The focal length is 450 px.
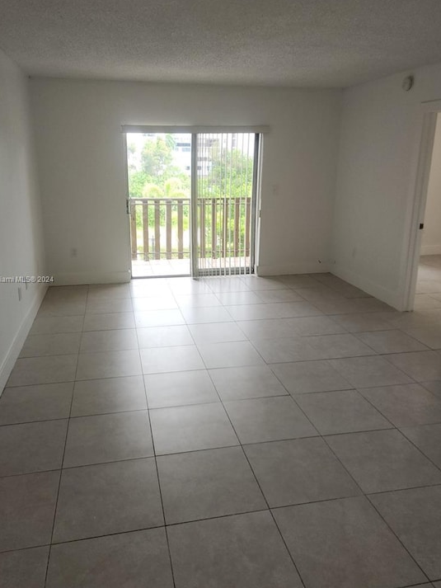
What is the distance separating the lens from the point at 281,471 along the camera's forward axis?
231 cm

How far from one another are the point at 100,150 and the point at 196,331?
8.28 ft

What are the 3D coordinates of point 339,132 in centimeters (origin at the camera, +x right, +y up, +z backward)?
(150, 205, -565)

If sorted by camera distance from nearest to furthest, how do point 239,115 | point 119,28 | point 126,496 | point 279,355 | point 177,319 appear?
1. point 126,496
2. point 119,28
3. point 279,355
4. point 177,319
5. point 239,115

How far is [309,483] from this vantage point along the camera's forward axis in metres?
2.23

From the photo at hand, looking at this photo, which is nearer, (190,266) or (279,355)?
(279,355)

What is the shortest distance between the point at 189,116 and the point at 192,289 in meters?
2.03

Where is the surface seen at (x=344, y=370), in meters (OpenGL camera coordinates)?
(0.93, -0.57, -3.38)

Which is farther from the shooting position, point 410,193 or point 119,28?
point 410,193

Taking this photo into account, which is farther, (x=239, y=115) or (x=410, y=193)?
(x=239, y=115)

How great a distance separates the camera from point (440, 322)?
440 cm

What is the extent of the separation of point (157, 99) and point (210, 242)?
183 cm

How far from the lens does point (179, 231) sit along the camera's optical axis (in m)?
6.61

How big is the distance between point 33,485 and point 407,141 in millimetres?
4252

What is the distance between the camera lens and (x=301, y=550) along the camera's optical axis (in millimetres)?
1862

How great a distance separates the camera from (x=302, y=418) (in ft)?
9.06

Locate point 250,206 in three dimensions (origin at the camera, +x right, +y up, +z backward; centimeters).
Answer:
(38, 113, -576)

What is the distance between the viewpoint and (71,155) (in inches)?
198

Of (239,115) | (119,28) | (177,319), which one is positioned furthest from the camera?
(239,115)

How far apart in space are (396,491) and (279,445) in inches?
24.3

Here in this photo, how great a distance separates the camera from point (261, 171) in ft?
18.2

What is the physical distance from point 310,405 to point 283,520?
986mm

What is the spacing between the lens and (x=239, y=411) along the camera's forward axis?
2.82 metres
